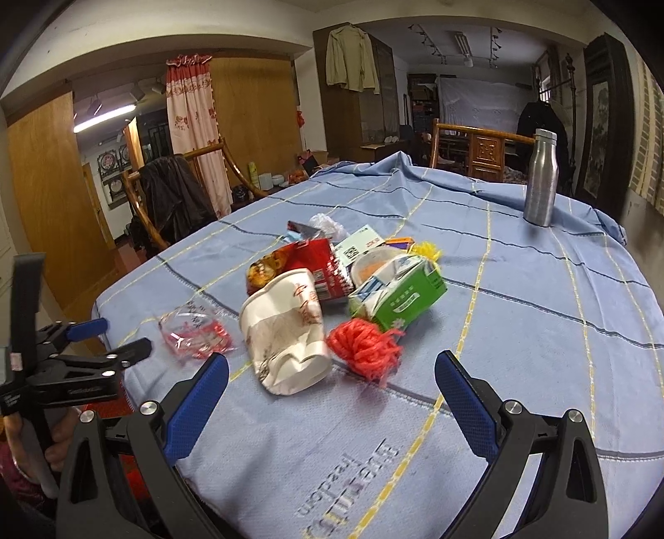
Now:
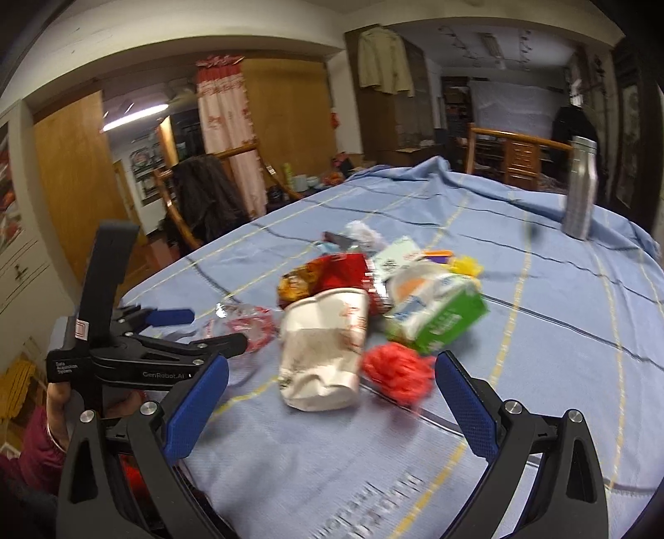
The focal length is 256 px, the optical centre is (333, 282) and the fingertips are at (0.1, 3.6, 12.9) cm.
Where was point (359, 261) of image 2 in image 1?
[322, 246]
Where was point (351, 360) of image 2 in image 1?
[315, 331]
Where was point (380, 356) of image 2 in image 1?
[344, 332]
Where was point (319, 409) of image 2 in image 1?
[296, 391]
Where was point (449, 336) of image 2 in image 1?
[410, 314]
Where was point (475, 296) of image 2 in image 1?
[433, 275]
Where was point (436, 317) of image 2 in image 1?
[396, 295]
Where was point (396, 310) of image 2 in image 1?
[358, 290]
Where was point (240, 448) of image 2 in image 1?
[220, 431]
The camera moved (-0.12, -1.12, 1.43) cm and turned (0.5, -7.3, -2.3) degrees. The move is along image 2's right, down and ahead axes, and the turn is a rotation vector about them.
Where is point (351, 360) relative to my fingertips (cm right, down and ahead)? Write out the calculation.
In image 1: (315, 331)
Lens distortion: too large to triangulate
Depth by eye ≈ 16.8 cm
Right of the camera ≈ 1.2 cm
Down from the camera ≈ 5.3 cm
Offset = (right, down, depth) − fingertips = (1.2, 5.3, 16.8) − (0.1, 3.6, 12.9) = (1.1, 1.7, 3.9) cm
Between the fingers? no
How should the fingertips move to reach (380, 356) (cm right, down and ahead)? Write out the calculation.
In image 1: (344, 332)
Lens distortion: too large to triangulate
Depth by eye ≈ 15.8 cm
Right of the camera ≈ 3.0 cm
Down from the camera ≈ 4.7 cm
Offset = (right, down, depth) − fingertips = (3.0, 4.7, 15.8) − (0.1, 3.6, 12.9) = (2.9, 1.1, 2.9) cm
Between the fingers? no
